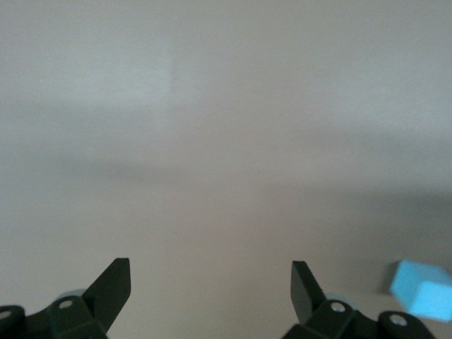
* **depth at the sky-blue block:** 0.395 m.
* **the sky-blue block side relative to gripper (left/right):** Right.
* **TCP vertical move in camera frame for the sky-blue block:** Down.
